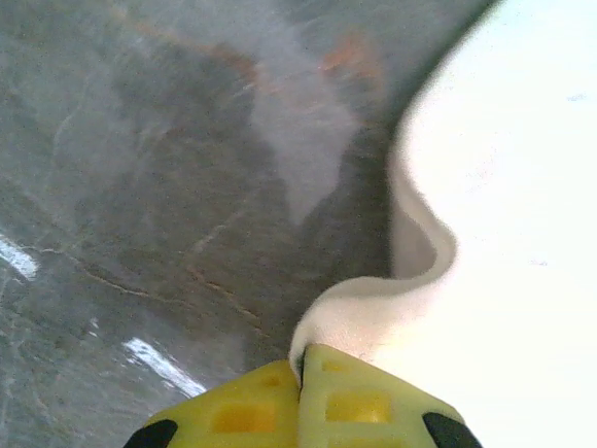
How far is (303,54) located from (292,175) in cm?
2.8

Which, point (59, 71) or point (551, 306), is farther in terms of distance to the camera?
point (551, 306)

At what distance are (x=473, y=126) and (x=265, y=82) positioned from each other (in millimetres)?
56

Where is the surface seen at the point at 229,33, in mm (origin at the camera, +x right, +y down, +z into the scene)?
(-15, -41, 87)

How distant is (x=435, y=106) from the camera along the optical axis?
0.338 ft

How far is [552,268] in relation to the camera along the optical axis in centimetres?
12.2

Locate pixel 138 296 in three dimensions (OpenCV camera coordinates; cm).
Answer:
(-3.9, 1.8, 9.8)

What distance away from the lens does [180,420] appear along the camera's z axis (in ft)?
0.205

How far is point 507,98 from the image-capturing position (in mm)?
106

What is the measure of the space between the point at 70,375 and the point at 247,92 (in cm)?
8.1

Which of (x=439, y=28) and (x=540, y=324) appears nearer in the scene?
(x=439, y=28)

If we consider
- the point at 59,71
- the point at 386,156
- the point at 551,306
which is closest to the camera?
the point at 59,71

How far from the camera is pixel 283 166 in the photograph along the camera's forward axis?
0.098 meters

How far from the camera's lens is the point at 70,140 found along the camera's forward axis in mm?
85

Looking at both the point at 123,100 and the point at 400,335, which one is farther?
the point at 400,335

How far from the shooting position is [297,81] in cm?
9.3

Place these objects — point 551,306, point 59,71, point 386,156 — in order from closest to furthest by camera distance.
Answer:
point 59,71 < point 386,156 < point 551,306

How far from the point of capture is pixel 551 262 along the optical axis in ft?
0.399

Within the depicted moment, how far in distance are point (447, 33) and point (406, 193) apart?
1.60 inches

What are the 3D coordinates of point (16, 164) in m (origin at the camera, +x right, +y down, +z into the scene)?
(-0.059, -0.013, 0.084)

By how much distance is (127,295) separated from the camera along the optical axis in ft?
0.319

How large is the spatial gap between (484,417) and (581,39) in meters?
0.115

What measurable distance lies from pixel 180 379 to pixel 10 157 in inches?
2.62
